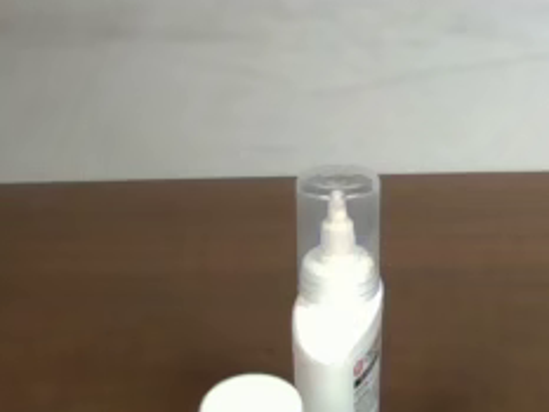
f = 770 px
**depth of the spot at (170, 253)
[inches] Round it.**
Approximately 21 inches.

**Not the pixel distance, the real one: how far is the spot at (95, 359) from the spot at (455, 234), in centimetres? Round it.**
Approximately 27 centimetres.

